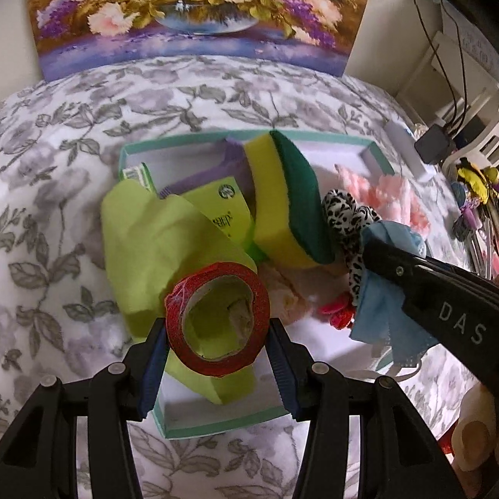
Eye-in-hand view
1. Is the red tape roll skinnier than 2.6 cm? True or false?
False
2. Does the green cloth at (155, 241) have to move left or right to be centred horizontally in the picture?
right
